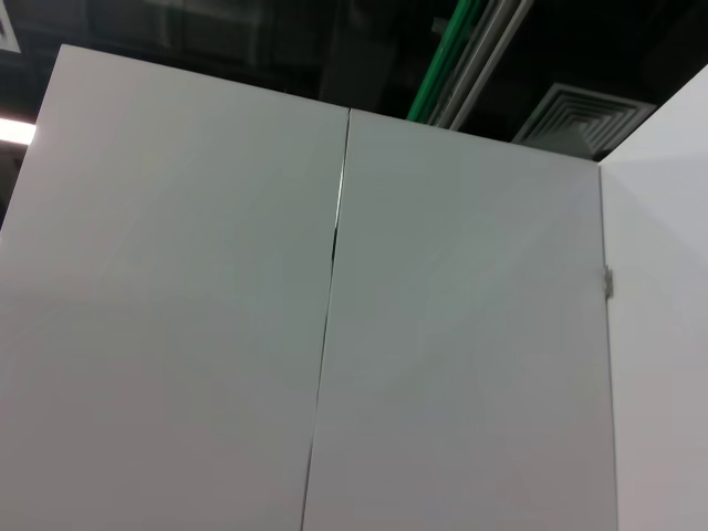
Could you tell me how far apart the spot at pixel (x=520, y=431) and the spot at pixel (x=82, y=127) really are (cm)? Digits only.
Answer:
68.9
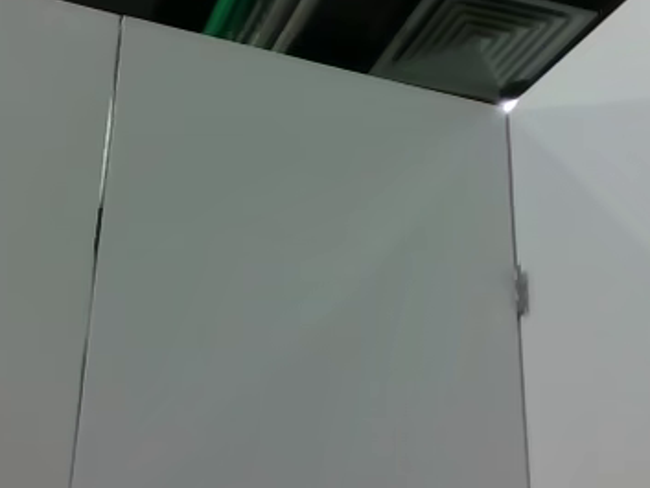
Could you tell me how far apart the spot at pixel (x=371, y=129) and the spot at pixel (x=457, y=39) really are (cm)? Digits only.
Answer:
279.5
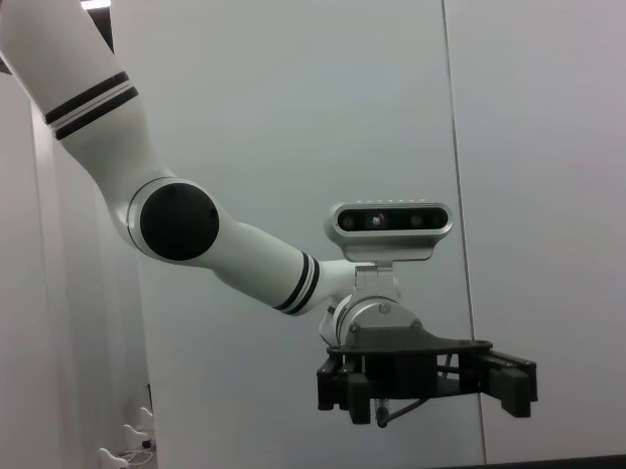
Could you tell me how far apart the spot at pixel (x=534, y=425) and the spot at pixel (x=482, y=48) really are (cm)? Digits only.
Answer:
46.2
